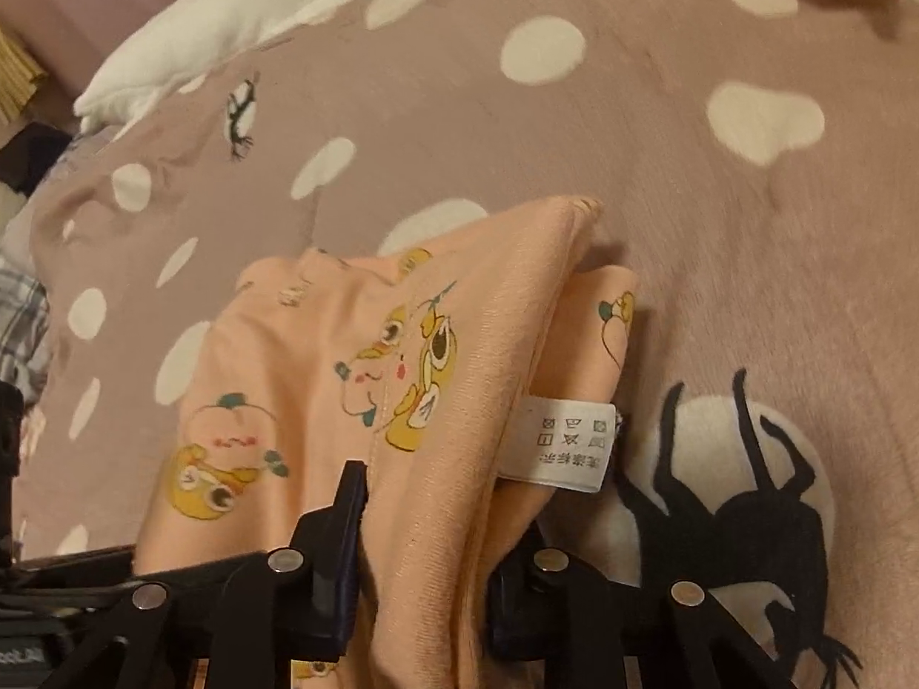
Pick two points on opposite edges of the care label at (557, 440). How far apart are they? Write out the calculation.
Real span ≈ 1.8 cm
Opposite edges: (550, 486), (565, 399)
Apparent span = √((565 - 550)² + (486 - 399)²) = 88 px
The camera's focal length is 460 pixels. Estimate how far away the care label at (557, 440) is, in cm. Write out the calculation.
Depth = focal length × real span / apparent span = 460 × 1.8 / 88 = 9.4 cm
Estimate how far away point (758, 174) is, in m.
0.138
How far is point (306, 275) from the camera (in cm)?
20.3
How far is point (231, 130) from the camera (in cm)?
43.3
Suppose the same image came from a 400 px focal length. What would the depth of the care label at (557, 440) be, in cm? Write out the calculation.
Depth = focal length × real span / apparent span = 400 × 1.8 / 88 = 8.2 cm
